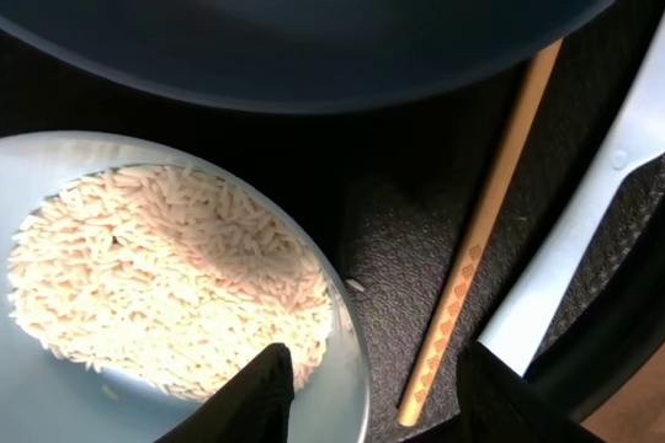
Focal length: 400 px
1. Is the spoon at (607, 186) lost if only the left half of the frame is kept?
Yes.
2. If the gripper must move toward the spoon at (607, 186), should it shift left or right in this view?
Right.
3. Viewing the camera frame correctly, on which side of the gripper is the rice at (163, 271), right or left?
Left.
